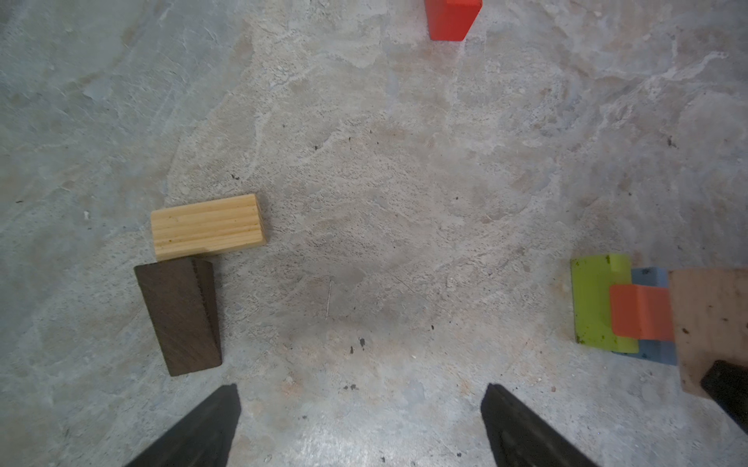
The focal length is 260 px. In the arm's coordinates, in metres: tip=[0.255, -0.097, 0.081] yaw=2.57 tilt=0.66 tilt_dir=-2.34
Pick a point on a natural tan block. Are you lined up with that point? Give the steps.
Natural tan block: at (211, 227)
Going straight down, the gripper lands at: (341, 355)
Offset right in the picture ≈ -0.080 m
Offset up in the picture ≈ 0.074 m
Picture right, in the arm's axes = (cos(yaw), sin(yaw)) = (cos(2.57), sin(2.57)) = (-0.841, 0.541)
Picture up, in the arm's axes = (-sin(yaw), cos(yaw)) = (-0.541, -0.841)
Move = offset right × picture right + offset up × picture up = -0.080 × (-0.841, 0.541) + 0.074 × (-0.541, -0.841) = (0.027, -0.106) m
Goal = tip + move = (0.255, -0.097) + (0.027, -0.106) = (0.282, -0.203) m
Length of the move = √(0.027² + (-0.106)²) = 0.109 m
Lined up (within 0.02 m)? 0.109 ≥ 0.02, so no
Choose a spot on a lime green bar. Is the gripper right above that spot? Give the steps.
Lime green bar: at (598, 271)
Going straight down, the gripper lands at: (341, 355)
Offset right in the picture ≈ 0.177 m
Offset up in the picture ≈ 0.050 m
Picture right, in the arm's axes = (cos(yaw), sin(yaw)) = (cos(2.57), sin(2.57)) = (-0.841, 0.541)
Picture up, in the arm's axes = (-sin(yaw), cos(yaw)) = (-0.541, -0.841)
Move = offset right × picture right + offset up × picture up = 0.177 × (-0.841, 0.541) + 0.050 × (-0.541, -0.841) = (-0.176, 0.054) m
Goal = tip + move = (0.255, -0.097) + (-0.176, 0.054) = (0.079, -0.043) m
Length of the move = √((-0.176)² + 0.054²) = 0.184 m
Lined up (within 0.02 m)? 0.184 ≥ 0.02, so no
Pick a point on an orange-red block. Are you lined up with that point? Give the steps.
Orange-red block: at (640, 304)
Going straight down, the gripper lands at: (341, 355)
Offset right in the picture ≈ 0.172 m
Offset up in the picture ≈ 0.030 m
Picture right, in the arm's axes = (cos(yaw), sin(yaw)) = (cos(2.57), sin(2.57)) = (-0.841, 0.541)
Picture up, in the arm's axes = (-sin(yaw), cos(yaw)) = (-0.541, -0.841)
Move = offset right × picture right + offset up × picture up = 0.172 × (-0.841, 0.541) + 0.030 × (-0.541, -0.841) = (-0.161, 0.068) m
Goal = tip + move = (0.255, -0.097) + (-0.161, 0.068) = (0.094, -0.029) m
Length of the move = √((-0.161)² + 0.068²) = 0.175 m
Lined up (within 0.02 m)? 0.175 ≥ 0.02, so no
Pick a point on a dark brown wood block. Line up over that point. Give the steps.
Dark brown wood block: at (175, 283)
Going straight down, the gripper lands at: (341, 355)
Offset right in the picture ≈ -0.093 m
Offset up in the picture ≈ 0.043 m
Picture right, in the arm's axes = (cos(yaw), sin(yaw)) = (cos(2.57), sin(2.57)) = (-0.841, 0.541)
Picture up, in the arm's axes = (-sin(yaw), cos(yaw)) = (-0.541, -0.841)
Move = offset right × picture right + offset up × picture up = -0.093 × (-0.841, 0.541) + 0.043 × (-0.541, -0.841) = (0.055, -0.086) m
Goal = tip + move = (0.255, -0.097) + (0.055, -0.086) = (0.310, -0.183) m
Length of the move = √(0.055² + (-0.086)²) = 0.102 m
Lined up already (within 0.02 m)? 0.102 ≥ 0.02, so no
